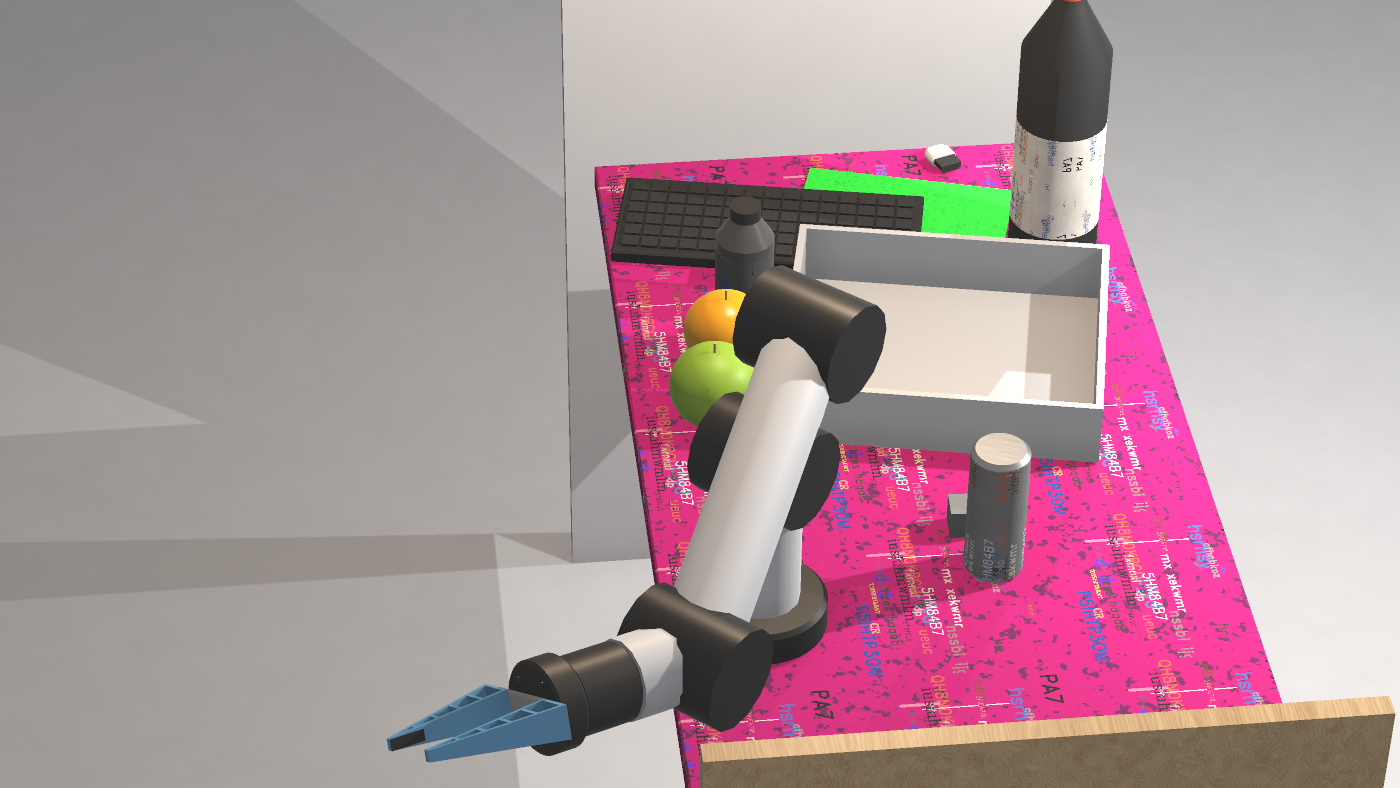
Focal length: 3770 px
**Does the spot at pixel (1079, 233) sit beyond the 20 feet mark from the camera?
(A) Yes
(B) No**
(B)

**How do the can at (997, 507) and the plug at (942, 158) compare, which is closer to the camera?
(A) the can
(B) the plug**
(A)

**Need the farther of the spot at pixel (238, 742) and the bin at (972, 338) from the camera.
(A) the bin at (972, 338)
(B) the spot at pixel (238, 742)**
(B)

**depth from camera for the spot at pixel (571, 669)
(A) 16.2 feet
(B) 9.5 feet**
(B)

**Is the bottle at (743, 246) nearer to the camera than the spot at pixel (36, 334), or the other way round?
(A) the spot at pixel (36, 334)
(B) the bottle at (743, 246)**
(B)

